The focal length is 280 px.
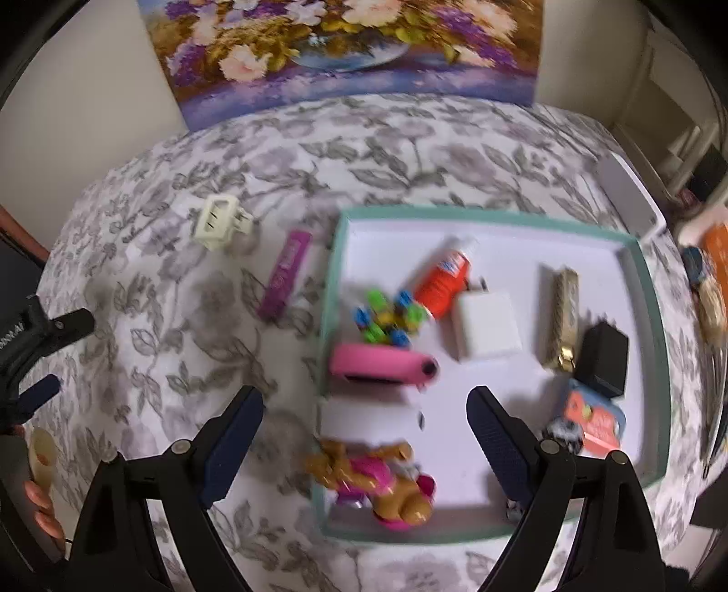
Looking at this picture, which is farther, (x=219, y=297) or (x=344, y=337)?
(x=219, y=297)

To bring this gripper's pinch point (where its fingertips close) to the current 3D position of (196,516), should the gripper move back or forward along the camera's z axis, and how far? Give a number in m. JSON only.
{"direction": "back", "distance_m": 0.087}

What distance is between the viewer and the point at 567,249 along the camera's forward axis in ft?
0.660

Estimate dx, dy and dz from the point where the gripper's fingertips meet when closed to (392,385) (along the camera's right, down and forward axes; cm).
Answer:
(1.9, 1.2, 5.2)

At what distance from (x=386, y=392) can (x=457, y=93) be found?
413 millimetres

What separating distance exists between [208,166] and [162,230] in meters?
0.111

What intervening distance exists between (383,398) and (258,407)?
0.097m

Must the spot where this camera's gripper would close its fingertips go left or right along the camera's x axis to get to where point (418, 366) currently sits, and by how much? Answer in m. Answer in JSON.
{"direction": "right", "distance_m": 0.028}

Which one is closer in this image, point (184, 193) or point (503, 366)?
point (503, 366)

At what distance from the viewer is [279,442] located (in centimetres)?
17.8

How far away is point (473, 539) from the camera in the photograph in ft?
0.386

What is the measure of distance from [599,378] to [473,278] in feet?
0.404

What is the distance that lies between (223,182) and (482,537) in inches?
15.80

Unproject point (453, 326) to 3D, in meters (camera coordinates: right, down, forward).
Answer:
(0.064, 0.010, 0.189)

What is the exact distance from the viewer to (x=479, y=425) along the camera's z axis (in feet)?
0.313

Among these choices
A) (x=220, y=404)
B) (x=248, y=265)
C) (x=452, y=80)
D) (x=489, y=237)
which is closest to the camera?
(x=220, y=404)

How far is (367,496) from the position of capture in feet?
0.432

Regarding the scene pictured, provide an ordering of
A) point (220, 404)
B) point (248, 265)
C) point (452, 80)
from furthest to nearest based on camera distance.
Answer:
point (452, 80) → point (248, 265) → point (220, 404)

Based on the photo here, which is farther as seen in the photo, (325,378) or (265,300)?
(265,300)

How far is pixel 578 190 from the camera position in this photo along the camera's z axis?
22.6 cm

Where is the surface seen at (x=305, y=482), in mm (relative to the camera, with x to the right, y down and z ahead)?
(-40, 118, 167)

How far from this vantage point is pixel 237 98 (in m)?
0.315

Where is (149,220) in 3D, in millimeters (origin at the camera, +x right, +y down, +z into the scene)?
(-293, -127, 286)

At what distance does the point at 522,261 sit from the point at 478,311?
0.080 meters

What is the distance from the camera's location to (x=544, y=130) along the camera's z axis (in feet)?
0.874

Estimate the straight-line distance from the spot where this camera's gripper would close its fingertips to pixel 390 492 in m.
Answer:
0.061

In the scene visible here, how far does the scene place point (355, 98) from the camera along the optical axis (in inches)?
12.54
